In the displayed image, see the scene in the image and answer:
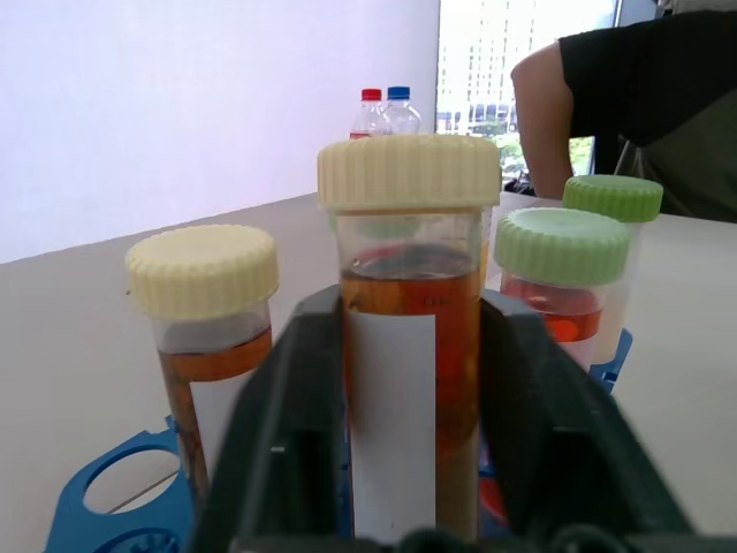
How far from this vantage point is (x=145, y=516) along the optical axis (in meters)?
0.135

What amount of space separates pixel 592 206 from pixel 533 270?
0.072 metres

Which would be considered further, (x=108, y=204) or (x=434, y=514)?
(x=108, y=204)

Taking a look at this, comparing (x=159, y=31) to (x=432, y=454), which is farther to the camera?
(x=159, y=31)

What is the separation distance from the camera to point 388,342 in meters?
0.085

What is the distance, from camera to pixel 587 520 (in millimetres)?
71

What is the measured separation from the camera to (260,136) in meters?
0.915

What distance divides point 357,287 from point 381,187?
2.1cm

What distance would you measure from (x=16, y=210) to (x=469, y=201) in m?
0.765

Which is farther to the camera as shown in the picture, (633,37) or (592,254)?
(633,37)

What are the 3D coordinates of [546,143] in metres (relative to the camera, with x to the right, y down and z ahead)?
(0.319, -0.241, 0.809)

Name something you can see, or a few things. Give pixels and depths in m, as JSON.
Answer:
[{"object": "person", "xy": [629, 103], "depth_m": 0.737}, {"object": "pale-yellow cap", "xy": [409, 175], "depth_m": 0.076}]

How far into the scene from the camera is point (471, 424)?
0.092 metres

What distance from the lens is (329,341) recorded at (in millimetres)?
82

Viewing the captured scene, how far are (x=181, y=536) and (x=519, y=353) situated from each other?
0.372 feet

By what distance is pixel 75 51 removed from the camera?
64.3 cm

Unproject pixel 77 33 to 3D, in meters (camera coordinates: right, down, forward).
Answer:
(-0.415, -0.349, 0.641)

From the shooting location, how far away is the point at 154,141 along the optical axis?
760 millimetres
